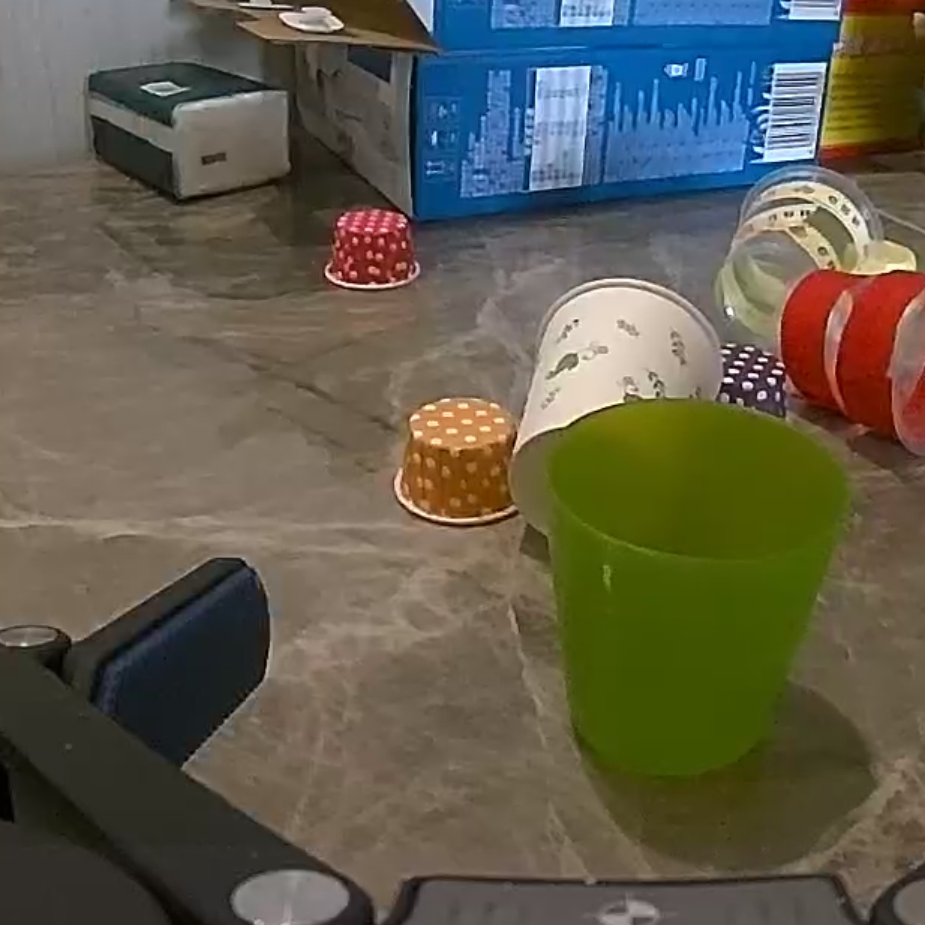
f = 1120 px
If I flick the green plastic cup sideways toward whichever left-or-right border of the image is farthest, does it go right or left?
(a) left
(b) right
a
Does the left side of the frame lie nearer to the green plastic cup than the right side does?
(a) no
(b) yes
a
